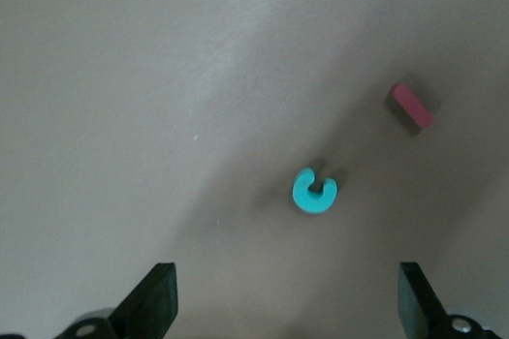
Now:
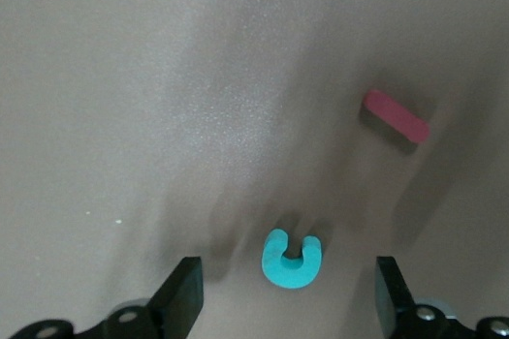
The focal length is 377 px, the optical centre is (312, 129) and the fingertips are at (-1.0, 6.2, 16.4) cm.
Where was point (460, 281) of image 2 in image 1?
[429, 237]
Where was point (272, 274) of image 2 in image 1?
[299, 199]
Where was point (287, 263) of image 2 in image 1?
[311, 193]
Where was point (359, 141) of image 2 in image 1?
[381, 118]
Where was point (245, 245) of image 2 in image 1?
[283, 174]
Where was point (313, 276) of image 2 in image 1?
[328, 206]
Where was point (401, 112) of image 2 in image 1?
[416, 103]
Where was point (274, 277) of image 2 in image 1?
[300, 201]
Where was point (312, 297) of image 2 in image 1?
[325, 221]
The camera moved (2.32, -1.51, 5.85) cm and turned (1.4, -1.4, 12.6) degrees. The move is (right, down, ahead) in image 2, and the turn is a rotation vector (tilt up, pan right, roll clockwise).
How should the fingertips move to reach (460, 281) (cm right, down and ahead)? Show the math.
In image 1: (429, 237)
Lens distortion: small
Corrected for the turn = (429, 237) rotated by (-1.4, 1.4, -12.6) degrees = (462, 218)
Disparity in y = 218 - 281 = -63 px
Pixels from centre = 218 - 129 = 89 px
Depth = (focal length * move down - pixels from centre * move ahead) / disparity = (377 * (-1.51) - 89 * 5.85) / (-63) = (-569.27 - 520.65) / (-63) = -1089.92 / (-63) = 17.3 cm
Right of the camera = (x - centre x) * depth / focal length = (460 - 312) * 17.3 / 377 = 6.8 cm
Down from the camera = (y - centre y) * depth / focal length = (281 - 129) * 17.3 / 377 = 7.0 cm
Offset = (right, down, depth) - fingertips = (6.8, 7.0, 17.3) - (-1.0, 6.2, 16.4) = (7.8, 0.8, 0.9) cm
Between the fingers? no
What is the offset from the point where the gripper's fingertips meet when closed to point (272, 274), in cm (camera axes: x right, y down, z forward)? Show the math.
In image 1: (299, 199)
Lens distortion: small
Corrected for the turn = (299, 199) rotated by (-1.4, 1.4, -12.6) degrees = (325, 209)
Disparity in y = 209 - 274 = -65 px
Pixels from centre = 209 - 129 = 80 px
Depth = (focal length * move down - pixels from centre * move ahead) / disparity = (377 * (-1.51) - 80 * 5.85) / (-65) = (-569.27 - 468) / (-65) = -1037.27 / (-65) = 16.0 cm
Right of the camera = (x - centre x) * depth / focal length = (272 - 312) * 16.0 / 377 = -1.7 cm
Down from the camera = (y - centre y) * depth / focal length = (274 - 129) * 16.0 / 377 = 6.2 cm
Offset = (right, down, depth) - fingertips = (-1.7, 6.2, 16.0) - (-1.0, 6.2, 16.4) = (-0.7, 0.0, -0.4) cm
Between the fingers? yes
